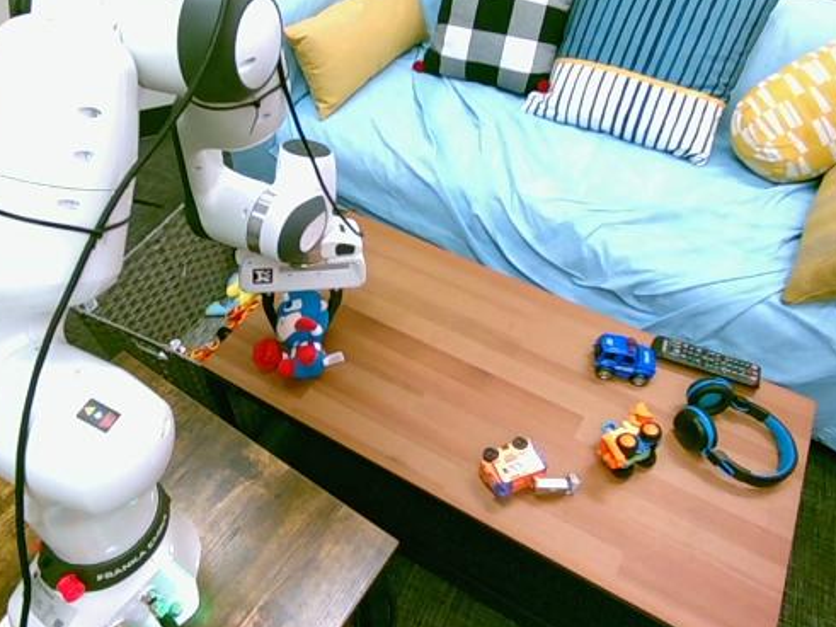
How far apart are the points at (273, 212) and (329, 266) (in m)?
0.213
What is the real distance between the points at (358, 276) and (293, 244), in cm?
22.6
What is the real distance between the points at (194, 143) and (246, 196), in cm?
14.5
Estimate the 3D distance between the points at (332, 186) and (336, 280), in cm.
18.5
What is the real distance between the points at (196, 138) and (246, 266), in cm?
32.6
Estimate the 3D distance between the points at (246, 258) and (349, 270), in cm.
16.5
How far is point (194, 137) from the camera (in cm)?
73.3
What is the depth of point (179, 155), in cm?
80.7
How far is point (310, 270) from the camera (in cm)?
106.0
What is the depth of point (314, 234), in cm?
91.3
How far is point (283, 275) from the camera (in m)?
1.056
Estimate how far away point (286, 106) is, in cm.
71.2
